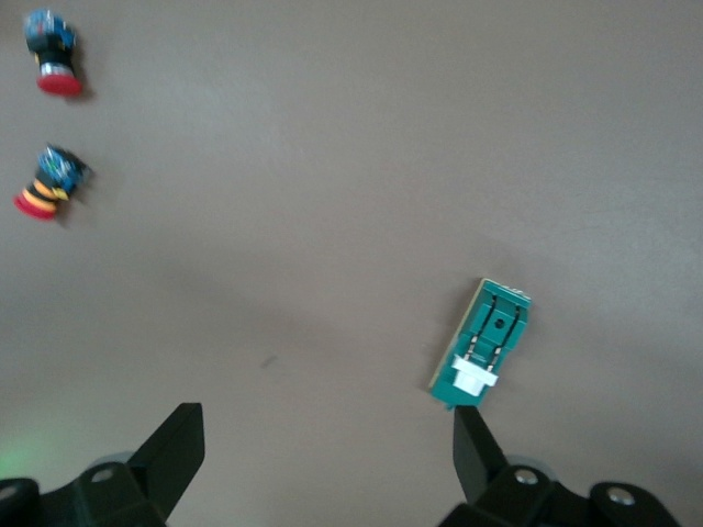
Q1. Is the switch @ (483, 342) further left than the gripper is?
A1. No

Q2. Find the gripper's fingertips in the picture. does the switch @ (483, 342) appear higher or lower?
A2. Higher

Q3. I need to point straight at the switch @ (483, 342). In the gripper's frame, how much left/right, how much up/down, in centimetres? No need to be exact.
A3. 12 to the right, 2 down

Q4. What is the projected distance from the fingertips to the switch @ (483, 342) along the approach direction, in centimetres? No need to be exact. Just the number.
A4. 21

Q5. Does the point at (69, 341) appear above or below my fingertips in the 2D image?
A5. Above

